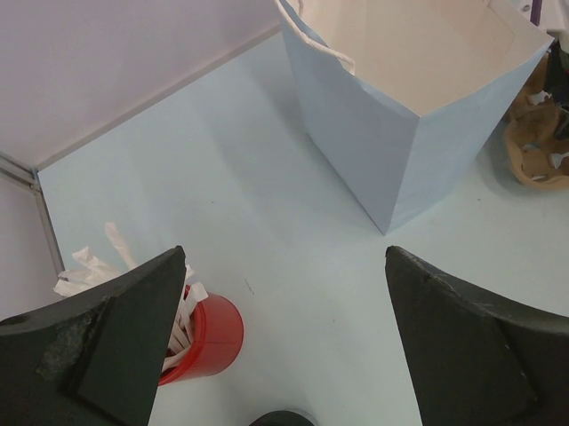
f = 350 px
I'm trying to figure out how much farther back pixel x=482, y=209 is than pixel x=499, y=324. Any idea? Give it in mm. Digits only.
393

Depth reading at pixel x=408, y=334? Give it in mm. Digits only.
122

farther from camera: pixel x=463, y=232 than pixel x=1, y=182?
No.

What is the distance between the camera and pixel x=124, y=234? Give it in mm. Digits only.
538

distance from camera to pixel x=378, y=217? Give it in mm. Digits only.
450

